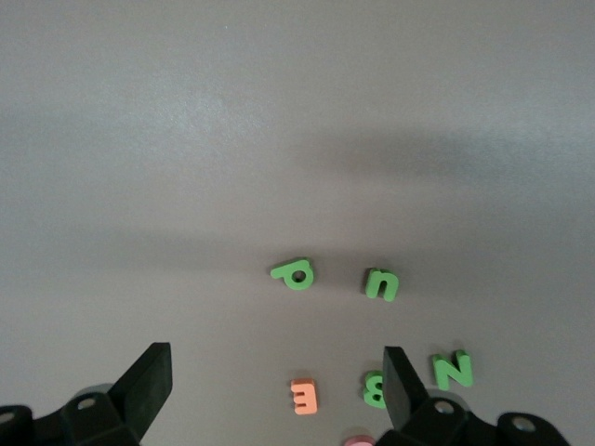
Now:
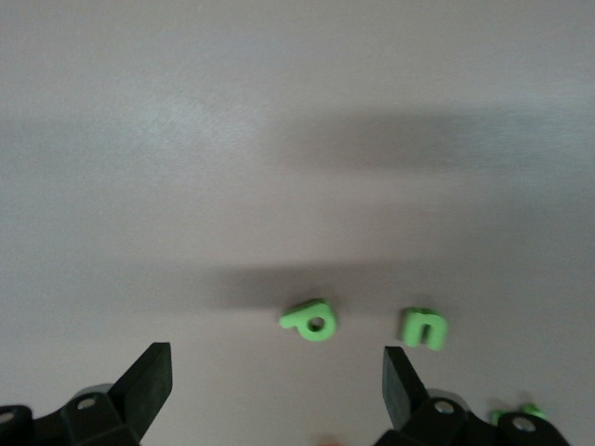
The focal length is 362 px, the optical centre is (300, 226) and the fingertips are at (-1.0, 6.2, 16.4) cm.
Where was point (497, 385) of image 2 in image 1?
[437, 333]
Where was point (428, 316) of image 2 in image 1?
[385, 274]
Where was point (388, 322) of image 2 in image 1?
[354, 278]
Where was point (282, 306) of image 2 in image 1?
[273, 262]
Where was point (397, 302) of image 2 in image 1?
[363, 263]
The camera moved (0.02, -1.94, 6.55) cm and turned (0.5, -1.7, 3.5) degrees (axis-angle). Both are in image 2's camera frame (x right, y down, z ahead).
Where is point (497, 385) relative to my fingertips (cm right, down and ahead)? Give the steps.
Same point in image 1: (437, 333)
Lens distortion: small
With the camera's turn undone = (437, 333) rotated by (-0.5, 1.7, -3.5) degrees = (456, 329)
Shift in y = 329 - 385 = -56 px
Pixels from centre = 329 - 226 = 103 px
Depth = (focal length · move down - pixels from centre · move ahead) / shift = (362 · (-1.94) - 103 · 6.55) / (-56) = (-702.28 - 674.65) / (-56) = -1376.93 / (-56) = 24.6 cm
Right of the camera ≈ 13.6 cm
Down from the camera ≈ 10.9 cm
Offset = (right, down, depth) - fingertips = (13.6, 10.9, 24.6) - (-1.0, 6.2, 16.4) = (14.6, 4.7, 8.2) cm
Between the fingers? no
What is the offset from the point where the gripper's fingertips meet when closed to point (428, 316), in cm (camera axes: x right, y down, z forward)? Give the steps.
Same point in image 1: (385, 274)
Lens distortion: small
With the camera's turn undone = (385, 274) rotated by (-0.5, 1.7, -3.5) degrees = (399, 272)
Shift in y = 272 - 316 = -44 px
Pixels from centre = 272 - 226 = 46 px
Depth = (focal length · move down - pixels from centre · move ahead) / shift = (362 · (-1.94) - 46 · 6.55) / (-44) = (-702.28 - 301.3) / (-44) = -1003.58 / (-44) = 22.8 cm
Right of the camera = (x - centre x) · depth / focal length = (428 - 300) · 22.8 / 362 = 8.1 cm
Down from the camera = (y - centre y) · depth / focal length = (316 - 226) · 22.8 / 362 = 5.7 cm
Offset = (right, down, depth) - fingertips = (8.1, 5.7, 22.8) - (-1.0, 6.2, 16.4) = (9.1, -0.5, 6.4) cm
Between the fingers? no
